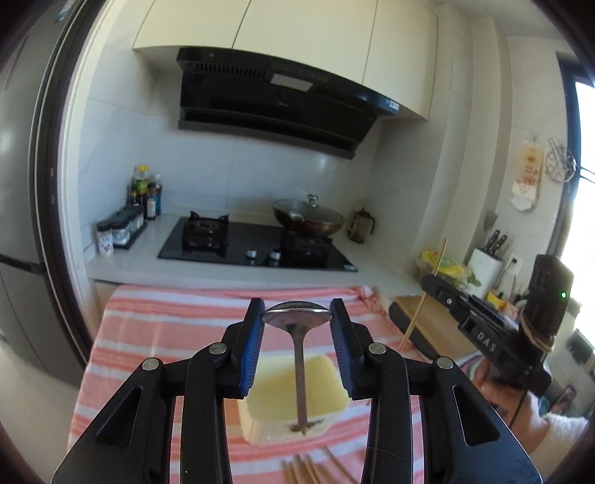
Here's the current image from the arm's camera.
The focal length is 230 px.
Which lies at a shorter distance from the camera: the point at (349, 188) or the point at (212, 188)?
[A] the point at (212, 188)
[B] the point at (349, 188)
[A] the point at (212, 188)

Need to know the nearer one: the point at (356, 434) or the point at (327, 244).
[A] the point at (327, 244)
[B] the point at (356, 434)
[B] the point at (356, 434)

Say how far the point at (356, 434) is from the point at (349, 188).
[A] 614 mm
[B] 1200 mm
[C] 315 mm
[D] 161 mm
[B] 1200 mm

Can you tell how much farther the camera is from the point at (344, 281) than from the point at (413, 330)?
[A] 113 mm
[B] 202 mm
[B] 202 mm

